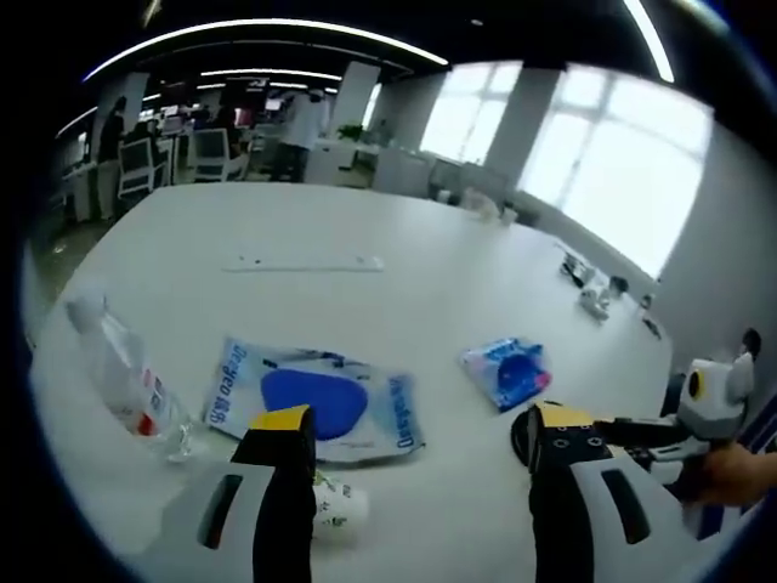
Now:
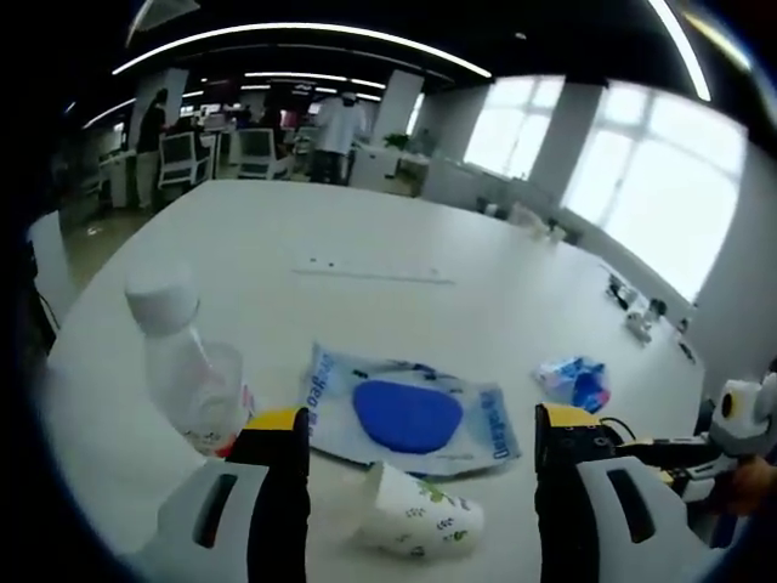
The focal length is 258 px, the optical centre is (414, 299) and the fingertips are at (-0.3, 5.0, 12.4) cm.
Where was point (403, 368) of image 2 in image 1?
[312, 357]
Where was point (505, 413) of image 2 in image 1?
[413, 400]
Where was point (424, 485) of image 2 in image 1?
[317, 471]
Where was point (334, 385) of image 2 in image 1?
[244, 375]
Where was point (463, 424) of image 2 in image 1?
[368, 411]
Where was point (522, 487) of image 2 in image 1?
[426, 477]
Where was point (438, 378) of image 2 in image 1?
[346, 365]
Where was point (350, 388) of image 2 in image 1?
[259, 377]
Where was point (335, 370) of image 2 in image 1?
[246, 360]
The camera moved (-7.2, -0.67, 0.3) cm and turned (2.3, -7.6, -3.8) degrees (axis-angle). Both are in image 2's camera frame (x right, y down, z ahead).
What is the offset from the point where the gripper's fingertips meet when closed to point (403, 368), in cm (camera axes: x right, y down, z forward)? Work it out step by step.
Match in image 1: (312, 357)
Lens distortion: too large to triangulate
Depth by eye: about 28.0 cm
Right of the camera = (x - centre x) * depth / focal length = (403 - 414) * 28.0 / 258 = -1.2 cm
Down from the camera = (y - centre y) * depth / focal length = (368 - 299) * 28.0 / 258 = 7.5 cm
Offset = (right, down, depth) - fingertips = (-1.2, 7.5, 28.0) - (-0.3, 5.0, 12.4) = (-0.9, 2.5, 15.6) cm
If I closed now, would that point be between the fingertips? no
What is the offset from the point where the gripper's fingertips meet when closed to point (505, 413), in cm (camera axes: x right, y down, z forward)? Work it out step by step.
Match in image 1: (413, 400)
Lens distortion: too large to triangulate
Depth by eye: about 24.1 cm
Right of the camera: about 9.6 cm
Down from the camera: about 12.0 cm
Offset = (right, down, depth) - fingertips = (9.6, 12.0, 24.1) - (-0.3, 5.0, 12.4) = (9.9, 7.0, 11.7) cm
If I closed now, would that point be between the fingertips? no
